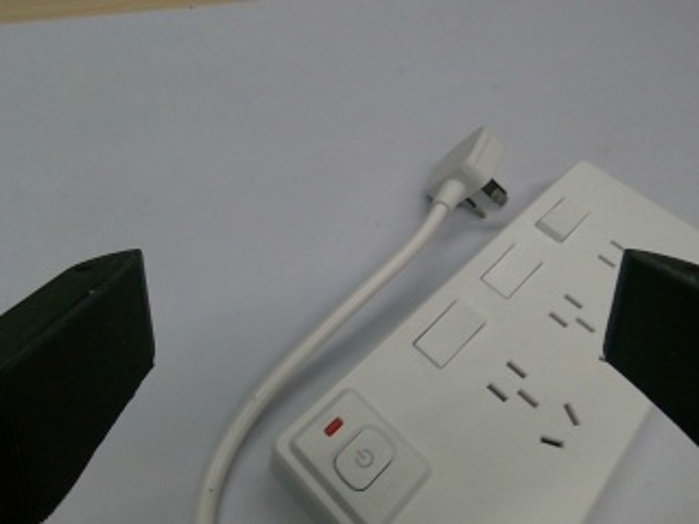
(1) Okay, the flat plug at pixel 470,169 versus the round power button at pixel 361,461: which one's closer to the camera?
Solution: The round power button is nearer the lens.
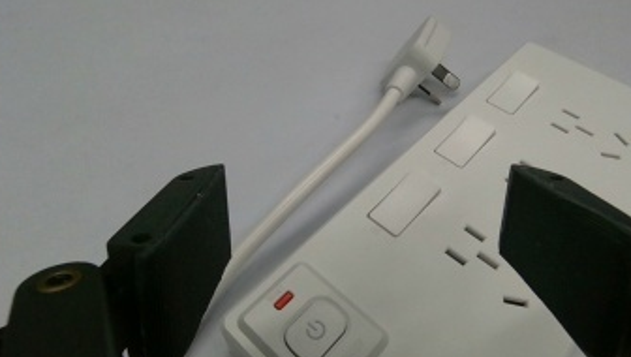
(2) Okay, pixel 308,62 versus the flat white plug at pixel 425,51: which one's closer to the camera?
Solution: The flat white plug at pixel 425,51 is nearer the lens.
